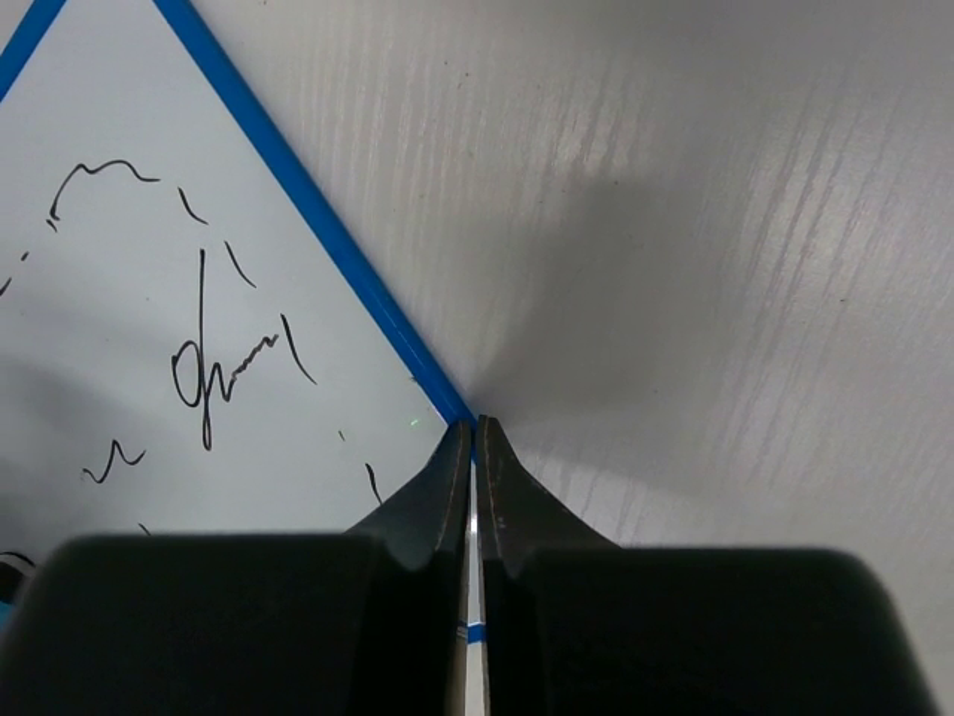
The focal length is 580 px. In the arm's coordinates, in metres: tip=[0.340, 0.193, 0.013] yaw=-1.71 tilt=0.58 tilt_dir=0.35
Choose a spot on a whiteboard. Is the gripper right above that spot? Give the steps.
Whiteboard: pixel (200, 379)
Spot straight below the gripper: (477, 428)
Gap right in the image ≈ -0.086 m
Gap up in the image ≈ 0.004 m
Image right, in the arm's axes = (cos(yaw), sin(yaw)) = (cos(-1.71), sin(-1.71)) = (-0.139, -0.990)
Image up, in the arm's axes = (-sin(yaw), cos(yaw)) = (0.990, -0.139)
Move = gap right × image right + gap up × image up = -0.086 × (-0.139, -0.990) + 0.004 × (0.990, -0.139) = (0.016, 0.085) m
Target = tip + move = (0.340, 0.193) + (0.016, 0.085) = (0.356, 0.278) m
Distance to move = √(0.016² + 0.085²) = 0.086 m
Lined up (within 0.02 m)? 0.086 ≥ 0.02, so no
